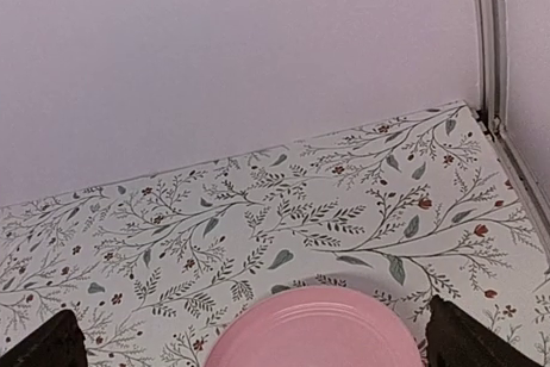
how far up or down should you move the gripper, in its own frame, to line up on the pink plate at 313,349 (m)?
It's 0.239 m down.

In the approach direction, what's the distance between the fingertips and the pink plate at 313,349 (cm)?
Still 15.0 cm.

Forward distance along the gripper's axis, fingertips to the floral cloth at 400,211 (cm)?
Close to 28.3 cm.

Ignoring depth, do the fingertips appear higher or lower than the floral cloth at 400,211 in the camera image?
In the camera image, the fingertips appear lower than the floral cloth at 400,211.

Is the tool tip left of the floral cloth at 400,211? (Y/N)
Y

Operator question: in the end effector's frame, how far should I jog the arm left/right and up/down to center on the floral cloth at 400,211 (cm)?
Move 16.8 cm right and 18.0 cm down.

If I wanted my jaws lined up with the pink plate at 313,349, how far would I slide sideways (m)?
0.057 m right, approximately.

